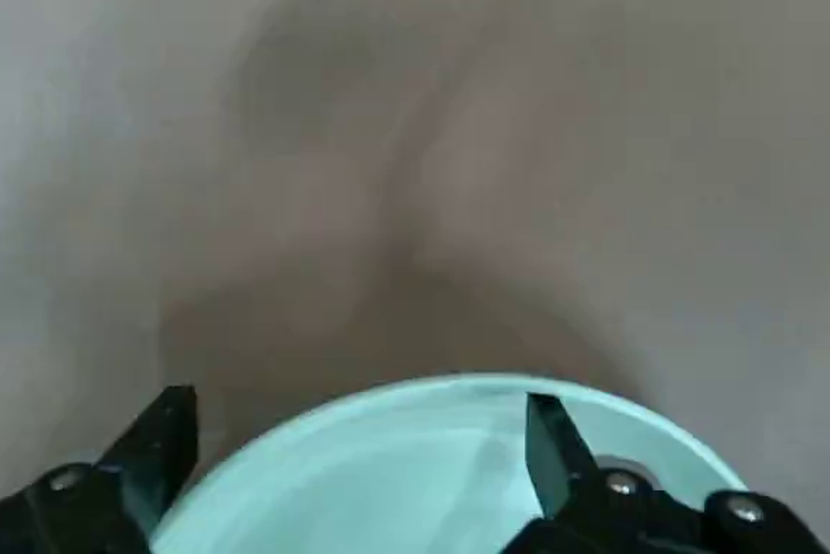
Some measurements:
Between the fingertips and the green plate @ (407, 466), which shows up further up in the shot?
In the shot, the fingertips appear further up.
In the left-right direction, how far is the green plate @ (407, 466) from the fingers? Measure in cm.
Roughly 1.2 cm right.
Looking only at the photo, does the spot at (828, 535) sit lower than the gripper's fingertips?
Yes.
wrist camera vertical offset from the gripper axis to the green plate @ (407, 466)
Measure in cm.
Should be 1.8 cm down.
